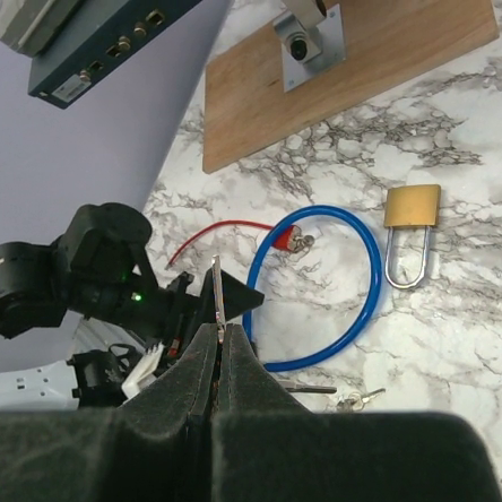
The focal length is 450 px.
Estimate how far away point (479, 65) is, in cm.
48.0
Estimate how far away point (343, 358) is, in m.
0.505
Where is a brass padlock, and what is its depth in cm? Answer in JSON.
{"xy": [412, 206], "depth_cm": 48.0}
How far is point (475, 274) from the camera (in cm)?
43.4
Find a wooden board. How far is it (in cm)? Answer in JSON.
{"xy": [399, 40], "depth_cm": 54.1}
